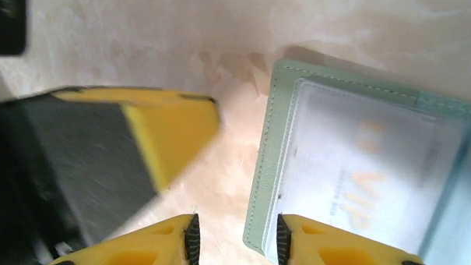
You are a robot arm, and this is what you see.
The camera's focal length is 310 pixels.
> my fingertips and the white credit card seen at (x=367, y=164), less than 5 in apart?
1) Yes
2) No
1
